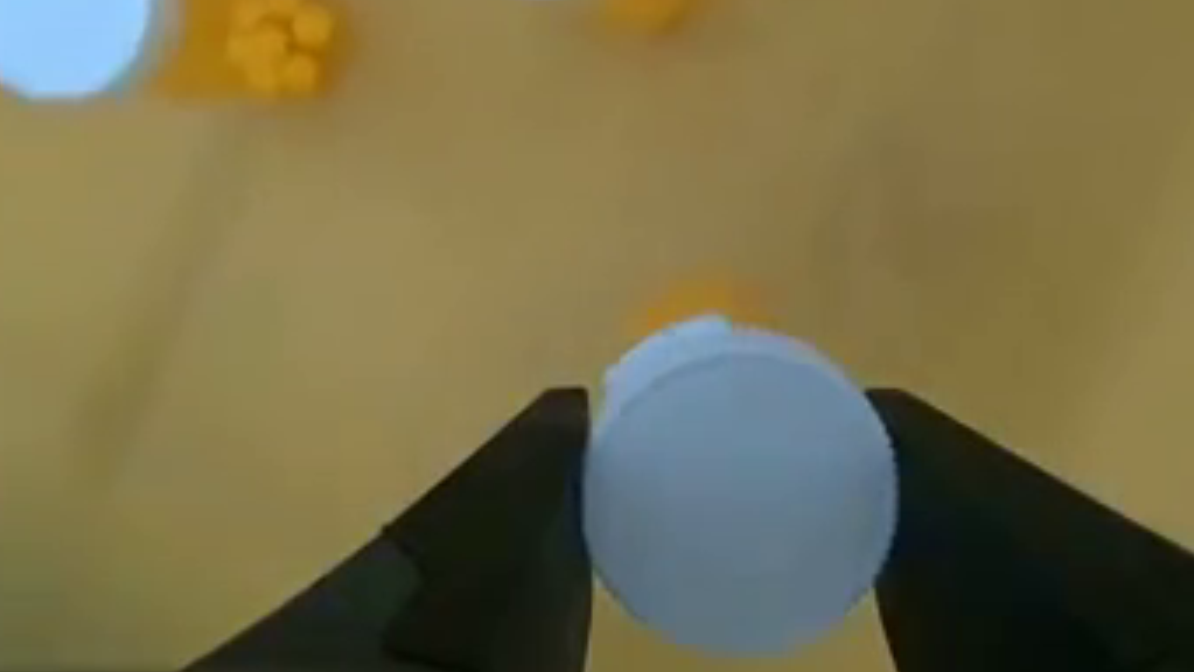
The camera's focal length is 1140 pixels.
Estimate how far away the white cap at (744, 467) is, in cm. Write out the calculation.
Actual size ≈ 2.8 cm
Edge pixels: (703, 653), (774, 335)
Size in the image = √((774 - 703)² + (653 - 335)²) = 326 px
Depth = focal length · actual size / size in the image = 1140 · 2.8 / 326 = 9.8 cm
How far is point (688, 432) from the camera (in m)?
0.10
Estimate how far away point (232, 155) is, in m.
0.21
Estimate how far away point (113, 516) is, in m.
0.22
